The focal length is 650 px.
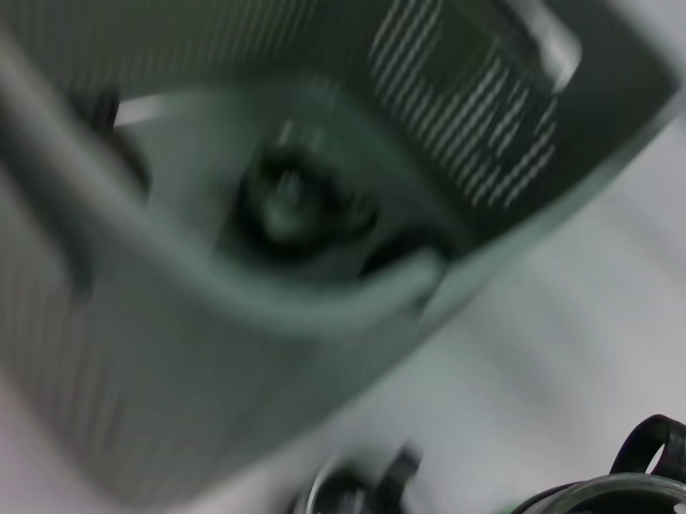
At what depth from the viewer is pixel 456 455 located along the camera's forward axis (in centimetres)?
39.8

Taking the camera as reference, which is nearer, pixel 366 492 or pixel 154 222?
pixel 154 222

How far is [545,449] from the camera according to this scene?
1.410ft

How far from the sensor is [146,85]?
44.8cm

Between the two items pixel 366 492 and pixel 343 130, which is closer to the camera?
pixel 366 492

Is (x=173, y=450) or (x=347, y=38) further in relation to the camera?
(x=347, y=38)

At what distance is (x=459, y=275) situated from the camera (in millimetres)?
250

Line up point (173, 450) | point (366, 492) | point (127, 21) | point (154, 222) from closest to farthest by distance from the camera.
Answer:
point (154, 222), point (173, 450), point (366, 492), point (127, 21)

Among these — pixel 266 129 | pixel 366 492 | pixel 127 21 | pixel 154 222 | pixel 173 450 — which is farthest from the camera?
pixel 266 129

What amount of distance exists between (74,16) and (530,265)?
36.9 centimetres

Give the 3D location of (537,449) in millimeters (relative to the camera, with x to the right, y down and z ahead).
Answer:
(130, 122, 427)

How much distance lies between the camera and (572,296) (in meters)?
0.529

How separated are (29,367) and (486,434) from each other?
0.881ft

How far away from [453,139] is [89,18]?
269 mm

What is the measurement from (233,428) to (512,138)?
1.031 ft

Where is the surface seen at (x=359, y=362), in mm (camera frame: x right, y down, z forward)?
(11, 46, 296)

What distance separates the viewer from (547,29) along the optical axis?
434 millimetres

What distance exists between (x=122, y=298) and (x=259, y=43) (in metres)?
0.335

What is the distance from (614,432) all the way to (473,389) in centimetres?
11.6

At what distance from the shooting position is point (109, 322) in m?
0.223

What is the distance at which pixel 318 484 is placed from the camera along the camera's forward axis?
34.2cm

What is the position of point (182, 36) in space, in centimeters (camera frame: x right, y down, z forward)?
(-10.2, -14.9, 43.8)

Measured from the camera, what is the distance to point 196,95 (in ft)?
1.551
